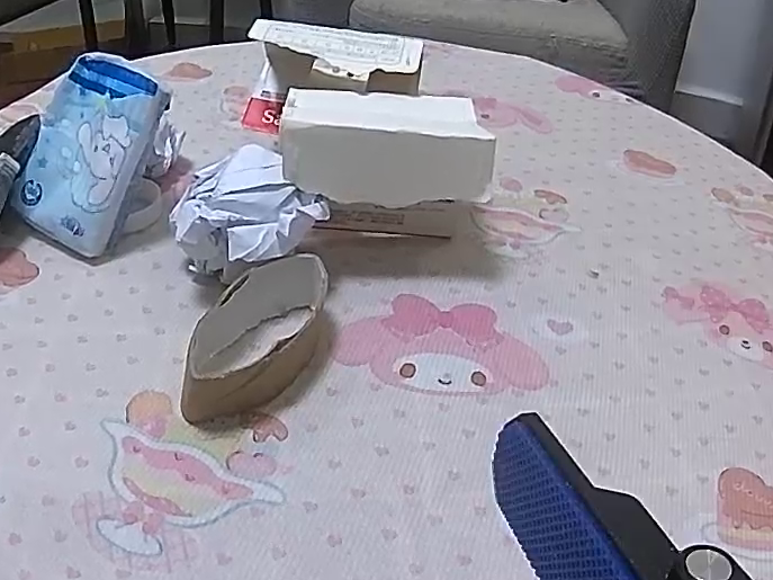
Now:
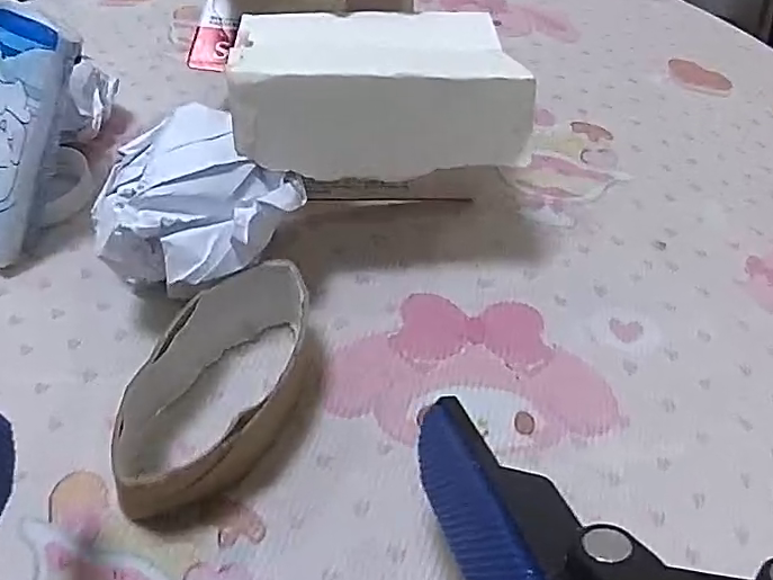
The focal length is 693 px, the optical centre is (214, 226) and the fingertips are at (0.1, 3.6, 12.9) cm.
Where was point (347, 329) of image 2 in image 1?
[352, 313]
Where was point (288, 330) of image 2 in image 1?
[308, 310]
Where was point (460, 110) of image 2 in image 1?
[443, 159]
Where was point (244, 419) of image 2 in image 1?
[280, 344]
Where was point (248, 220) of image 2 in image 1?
[289, 221]
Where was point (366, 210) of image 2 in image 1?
[369, 238]
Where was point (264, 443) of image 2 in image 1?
[289, 377]
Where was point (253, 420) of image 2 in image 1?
[286, 347]
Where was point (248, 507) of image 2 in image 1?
[275, 417]
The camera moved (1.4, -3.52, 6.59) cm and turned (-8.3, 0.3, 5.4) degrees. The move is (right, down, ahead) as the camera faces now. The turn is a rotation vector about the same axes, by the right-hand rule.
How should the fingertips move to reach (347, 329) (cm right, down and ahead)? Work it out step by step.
Match in image 1: (352, 313)
Lens distortion: small
Corrected for the turn = (352, 313) rotated by (8.3, -0.3, -5.4) degrees = (350, 199)
Parallax in y = 199 − 329 = -130 px
Pixels from centre = 199 − 226 = -27 px
Depth = (focal length × move down − pixels from centre × move ahead) / parallax = (693 × (-3.52) − (-27) × 6.59) / (-130) = (-2439.36 − (-177.93)) / (-130) = -2261.43 / (-130) = 17.4 cm
Right of the camera = (x − centre x) × depth / focal length = (347 − 214) × 17.4 / 693 = 3.3 cm
Down from the camera = (y − centre y) × depth / focal length = (329 − 226) × 17.4 / 693 = 2.6 cm
From the fingertips = (right, down, depth) − fingertips = (3.3, 2.6, 17.4) − (0.1, 3.6, 12.9) = (3.2, -1.0, 4.5) cm
If I closed now, would that point be between the fingertips? no
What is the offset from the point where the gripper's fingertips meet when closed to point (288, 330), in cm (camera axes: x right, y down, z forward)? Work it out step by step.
Match in image 1: (308, 310)
Lens distortion: small
Corrected for the turn = (308, 310) rotated by (8.3, -0.3, -5.4) degrees = (306, 200)
Parallax in y = 200 − 330 = -130 px
Pixels from centre = 200 − 226 = -26 px
Depth = (focal length × move down − pixels from centre × move ahead) / parallax = (693 × (-3.52) − (-26) × 6.59) / (-130) = (-2439.36 − (-171.34)) / (-130) = -2268.02 / (-130) = 17.4 cm
Right of the camera = (x − centre x) × depth / focal length = (288 − 214) × 17.4 / 693 = 1.9 cm
Down from the camera = (y − centre y) × depth / focal length = (330 − 226) × 17.4 / 693 = 2.6 cm
From the fingertips = (right, down, depth) − fingertips = (1.9, 2.6, 17.4) − (0.1, 3.6, 12.9) = (1.8, -1.0, 4.5) cm
If I closed now, would that point be between the fingertips? no
